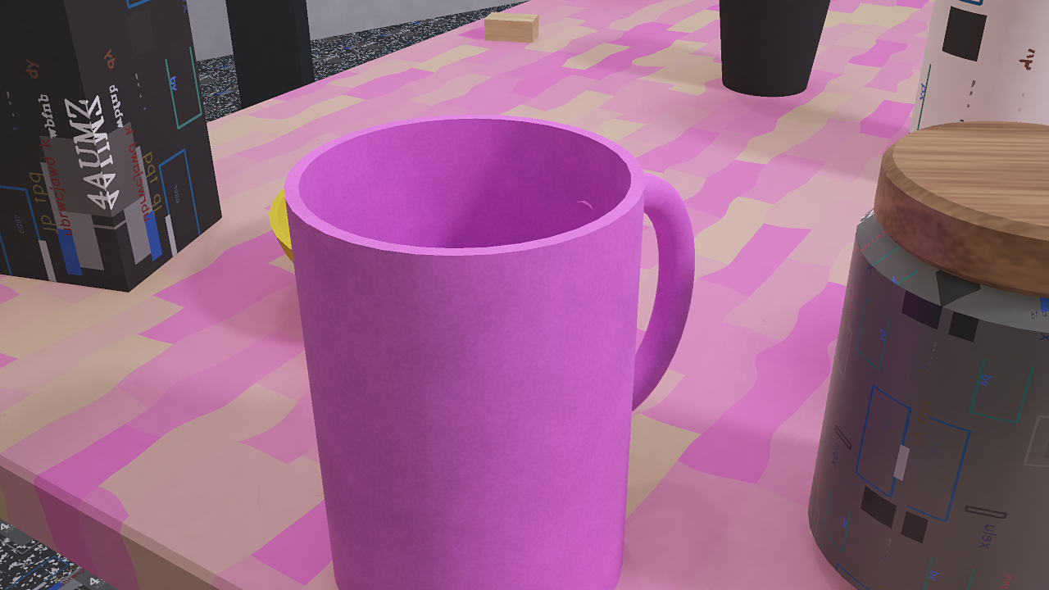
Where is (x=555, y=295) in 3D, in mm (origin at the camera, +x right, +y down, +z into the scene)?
(6, 0, 194)

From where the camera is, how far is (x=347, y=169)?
0.239 metres

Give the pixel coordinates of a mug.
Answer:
(480, 346)

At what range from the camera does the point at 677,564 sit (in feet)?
0.867

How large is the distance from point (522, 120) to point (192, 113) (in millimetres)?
221

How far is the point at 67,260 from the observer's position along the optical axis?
1.286 feet

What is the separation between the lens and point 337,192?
0.780 feet

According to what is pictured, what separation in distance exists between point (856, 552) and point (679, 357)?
116mm

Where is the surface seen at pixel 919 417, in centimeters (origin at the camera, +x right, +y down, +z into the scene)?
(8.5, 2.6, 21.7)

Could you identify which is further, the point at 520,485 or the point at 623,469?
the point at 623,469

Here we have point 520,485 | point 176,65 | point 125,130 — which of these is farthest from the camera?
point 176,65

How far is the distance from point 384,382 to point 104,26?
0.747 feet

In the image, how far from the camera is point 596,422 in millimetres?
218

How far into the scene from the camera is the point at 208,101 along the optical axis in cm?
300.3

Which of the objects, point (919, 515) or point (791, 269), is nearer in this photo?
point (919, 515)

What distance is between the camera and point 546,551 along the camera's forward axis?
0.739 ft

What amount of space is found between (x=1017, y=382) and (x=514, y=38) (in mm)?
547

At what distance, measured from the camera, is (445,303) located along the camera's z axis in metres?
0.189
